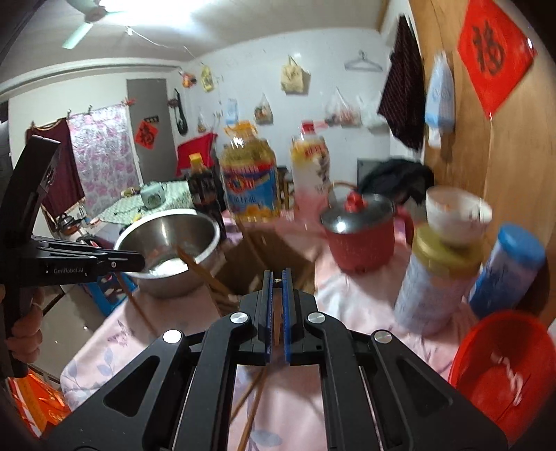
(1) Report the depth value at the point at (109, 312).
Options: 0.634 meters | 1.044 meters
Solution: 1.044 meters
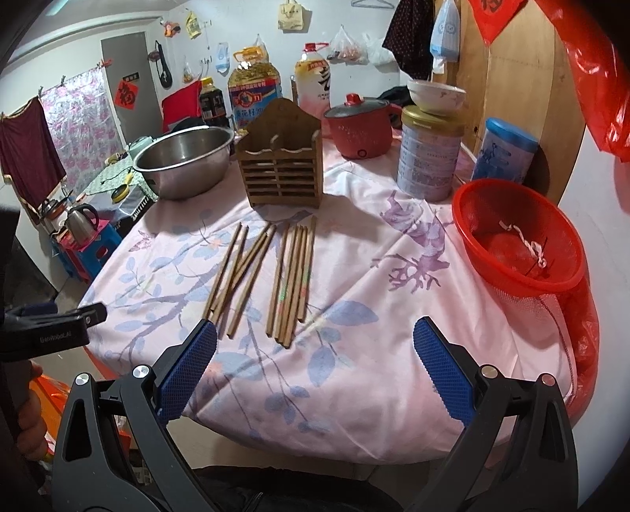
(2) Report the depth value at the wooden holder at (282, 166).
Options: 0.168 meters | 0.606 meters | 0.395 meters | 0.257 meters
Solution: 0.395 meters
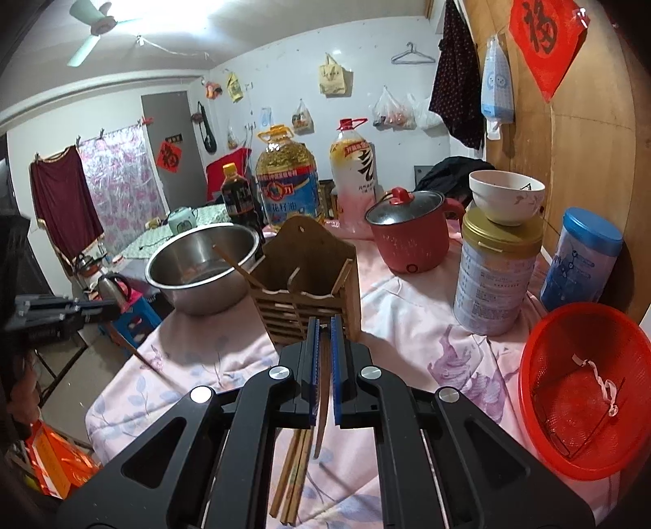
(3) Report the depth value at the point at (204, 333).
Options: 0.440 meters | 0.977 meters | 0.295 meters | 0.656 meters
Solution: 0.440 meters
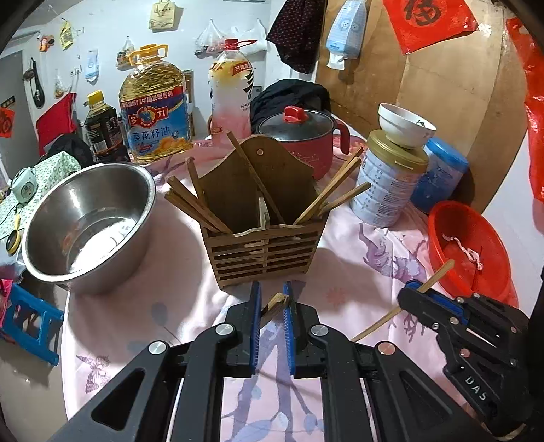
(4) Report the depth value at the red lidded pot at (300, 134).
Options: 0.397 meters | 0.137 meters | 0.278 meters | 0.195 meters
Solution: 0.397 meters
